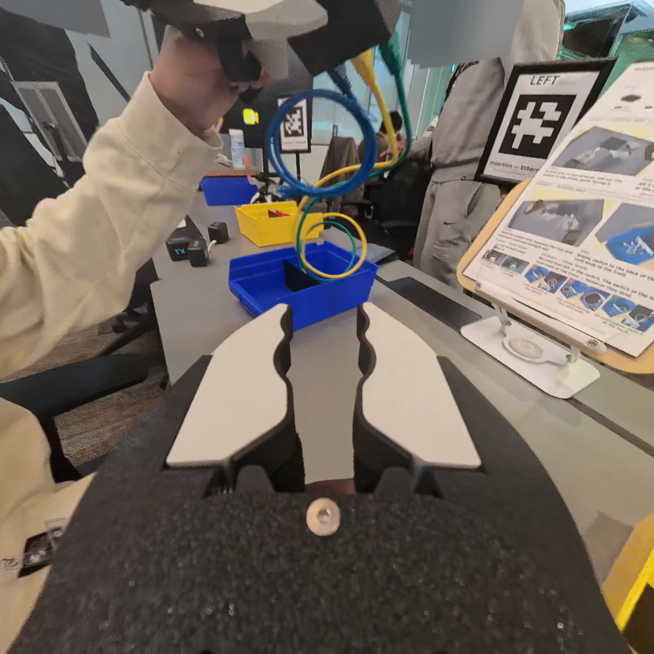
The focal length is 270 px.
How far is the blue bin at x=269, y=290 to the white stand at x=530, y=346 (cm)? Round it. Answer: 62 cm
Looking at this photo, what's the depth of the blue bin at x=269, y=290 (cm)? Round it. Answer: 73 cm
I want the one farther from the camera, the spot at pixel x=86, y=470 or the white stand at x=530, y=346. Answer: The white stand at x=530, y=346
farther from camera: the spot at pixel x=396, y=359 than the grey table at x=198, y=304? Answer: No
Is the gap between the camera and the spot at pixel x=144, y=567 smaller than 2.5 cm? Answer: No
